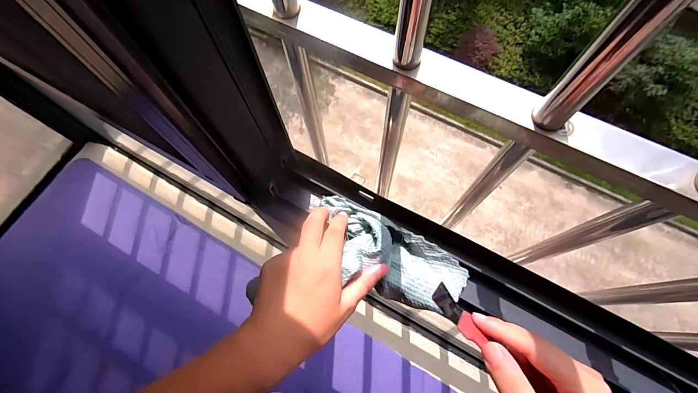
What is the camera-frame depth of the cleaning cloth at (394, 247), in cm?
32.6
